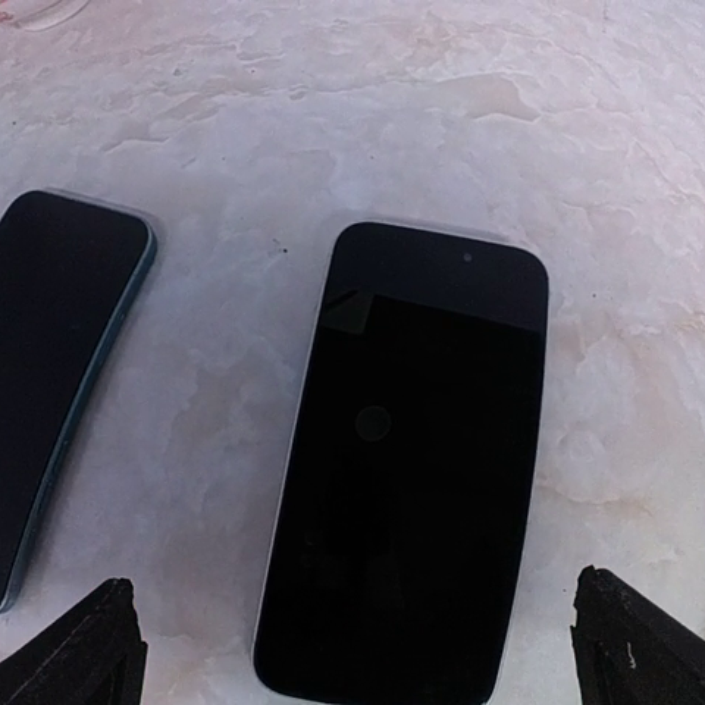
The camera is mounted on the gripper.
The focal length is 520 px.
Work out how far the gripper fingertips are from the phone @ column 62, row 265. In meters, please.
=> 0.146 m
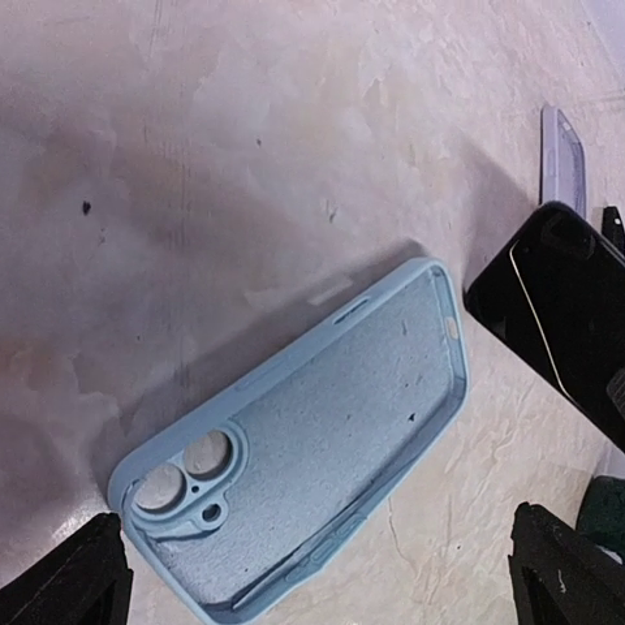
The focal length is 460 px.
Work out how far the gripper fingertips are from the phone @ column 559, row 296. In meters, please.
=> 0.156 m
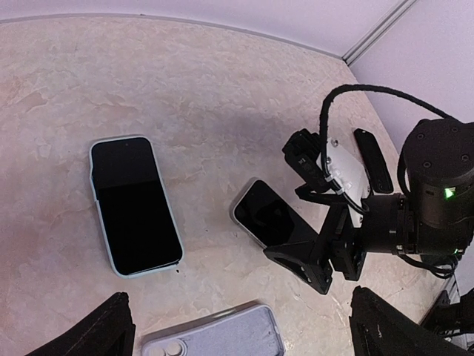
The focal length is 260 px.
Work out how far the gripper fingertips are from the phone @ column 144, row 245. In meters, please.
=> 0.173 m
